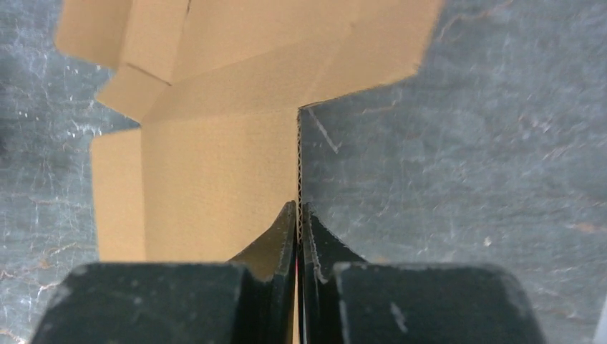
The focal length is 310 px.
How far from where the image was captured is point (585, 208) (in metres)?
0.353

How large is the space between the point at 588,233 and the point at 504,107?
0.173m

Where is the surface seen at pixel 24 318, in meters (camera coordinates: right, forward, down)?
(-0.317, 0.352, 0.166)

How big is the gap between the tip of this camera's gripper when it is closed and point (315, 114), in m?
0.225

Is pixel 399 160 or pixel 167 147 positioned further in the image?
pixel 399 160

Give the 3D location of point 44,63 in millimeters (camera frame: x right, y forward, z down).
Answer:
(-303, 361, -129)

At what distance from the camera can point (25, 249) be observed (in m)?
0.355

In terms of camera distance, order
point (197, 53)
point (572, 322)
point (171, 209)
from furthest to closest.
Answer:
point (572, 322) → point (197, 53) → point (171, 209)

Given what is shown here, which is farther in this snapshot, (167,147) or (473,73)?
(473,73)

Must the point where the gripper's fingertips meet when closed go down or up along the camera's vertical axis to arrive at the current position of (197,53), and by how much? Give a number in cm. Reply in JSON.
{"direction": "up", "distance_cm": 14.2}

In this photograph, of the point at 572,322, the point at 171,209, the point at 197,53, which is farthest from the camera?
the point at 572,322

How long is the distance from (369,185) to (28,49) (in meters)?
0.430

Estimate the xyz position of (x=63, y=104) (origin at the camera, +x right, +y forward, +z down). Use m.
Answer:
(-0.280, 0.359, -0.080)

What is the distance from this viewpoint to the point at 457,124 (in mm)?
356

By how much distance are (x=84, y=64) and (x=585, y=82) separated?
586 mm

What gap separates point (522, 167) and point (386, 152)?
0.158 meters

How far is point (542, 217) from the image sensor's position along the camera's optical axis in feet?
1.158

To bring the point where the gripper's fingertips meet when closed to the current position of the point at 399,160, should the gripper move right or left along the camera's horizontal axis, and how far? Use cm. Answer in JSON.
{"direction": "right", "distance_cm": 11.4}

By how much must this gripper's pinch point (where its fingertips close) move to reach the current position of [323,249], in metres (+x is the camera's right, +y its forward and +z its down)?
(0.008, -0.061, 0.005)

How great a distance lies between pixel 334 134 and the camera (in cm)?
35.6

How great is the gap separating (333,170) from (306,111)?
7.4cm

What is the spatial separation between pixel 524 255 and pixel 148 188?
419mm

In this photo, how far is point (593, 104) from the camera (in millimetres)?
356

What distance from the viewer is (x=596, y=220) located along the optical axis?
1.157 ft

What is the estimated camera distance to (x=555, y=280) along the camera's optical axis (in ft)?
1.151

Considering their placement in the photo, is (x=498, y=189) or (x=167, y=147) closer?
(x=167, y=147)

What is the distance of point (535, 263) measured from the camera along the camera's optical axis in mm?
352
